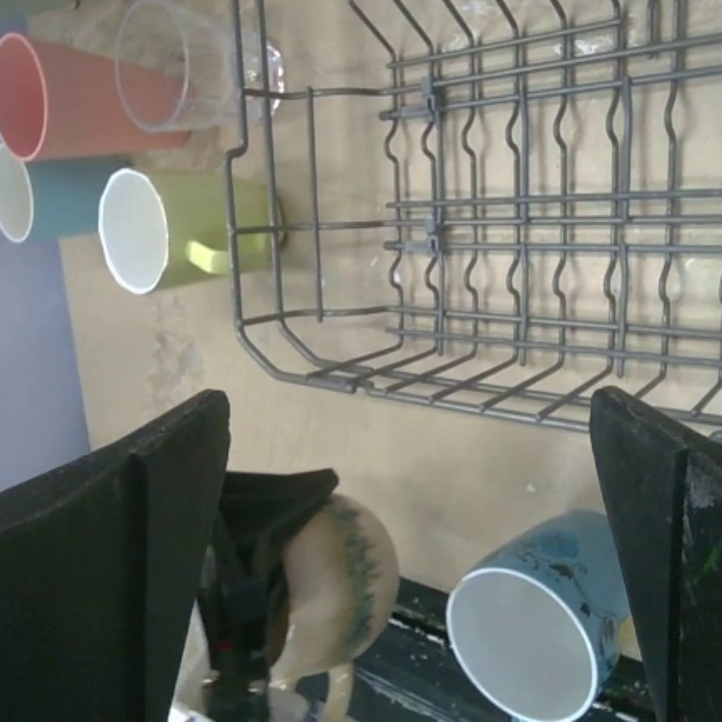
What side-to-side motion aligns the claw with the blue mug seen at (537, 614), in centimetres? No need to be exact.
right by 7
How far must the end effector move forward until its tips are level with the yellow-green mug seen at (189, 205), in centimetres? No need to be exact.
25
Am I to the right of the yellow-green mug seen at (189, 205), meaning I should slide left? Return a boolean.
true
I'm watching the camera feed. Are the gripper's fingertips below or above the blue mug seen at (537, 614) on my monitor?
above
